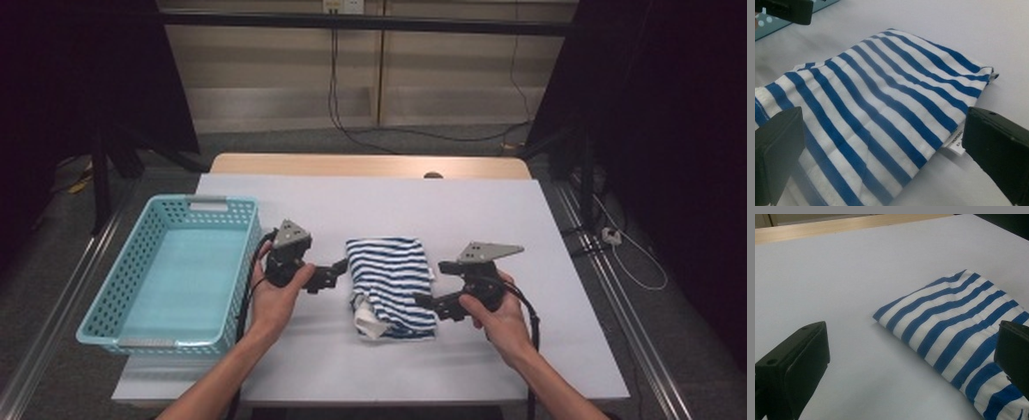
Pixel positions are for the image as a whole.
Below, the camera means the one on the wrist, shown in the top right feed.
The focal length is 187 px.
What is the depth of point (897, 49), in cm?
20.5
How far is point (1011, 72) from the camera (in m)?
0.185
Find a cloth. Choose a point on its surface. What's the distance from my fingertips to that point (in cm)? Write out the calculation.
Where the fingertips would meet: pixel (880, 113), depth ≈ 11.2 cm
Cloth: pixel (873, 106), depth ≈ 16.6 cm
Forward = object depth - fingertip depth = 16.6 - 11.2 = 5.4 cm
Right of the fingertips ≈ -0.2 cm
Down from the fingertips ≈ -0.3 cm
Straight-line distance = √(forward² + right² + down²) = √(5.4² + (-0.2)² + (-0.3)²) = 5.4 cm
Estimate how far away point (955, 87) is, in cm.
16.4
